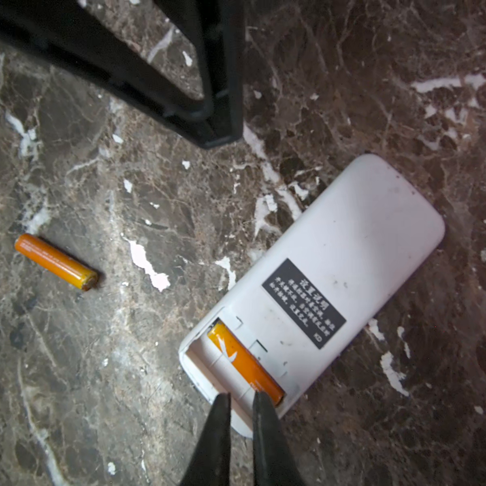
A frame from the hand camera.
If a sideways scanning beam hits the label @ 311,311 after the battery @ 238,355, is it travelling toward the left or right?
=> right
If the robot clears objects from right to left in the image, which does it pick first, the label @ 311,311 or the battery @ 238,355?
=> the label
